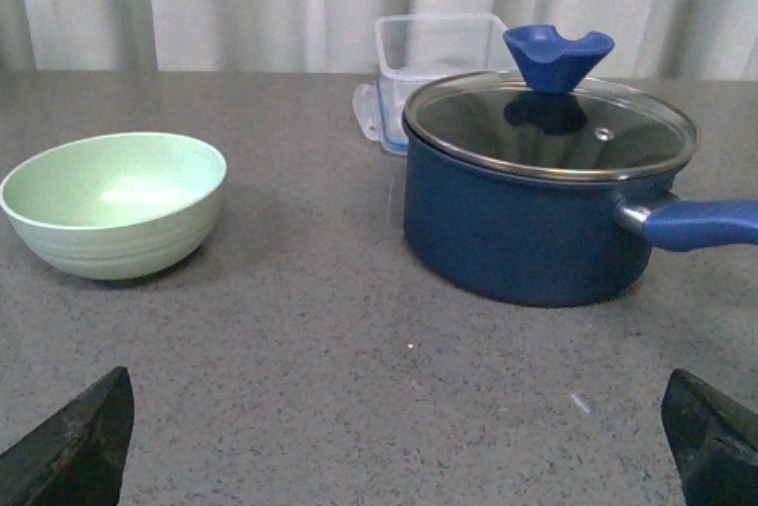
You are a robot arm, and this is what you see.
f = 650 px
The long blue handle at (686, 225) appears at a camera distance of 29.9 cm.
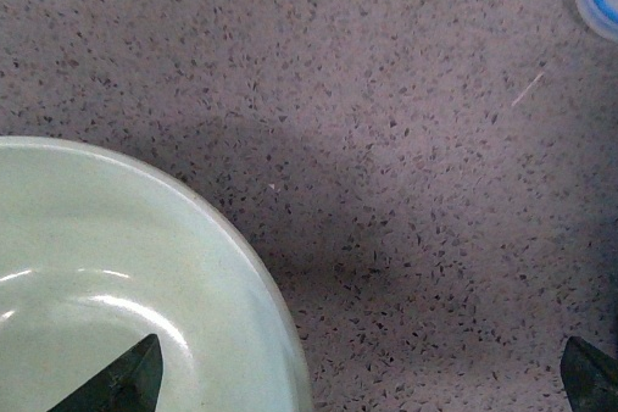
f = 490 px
The green bowl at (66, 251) appears at a camera distance of 13.3 cm.
